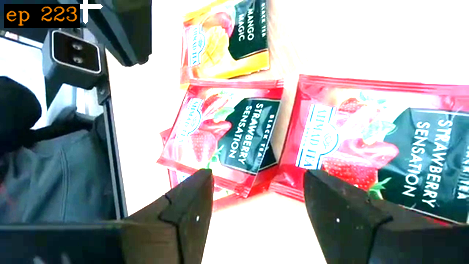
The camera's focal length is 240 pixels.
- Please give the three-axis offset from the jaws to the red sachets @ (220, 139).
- left: 0.8 inches, then up: 0.1 inches, then forward: 1.4 inches
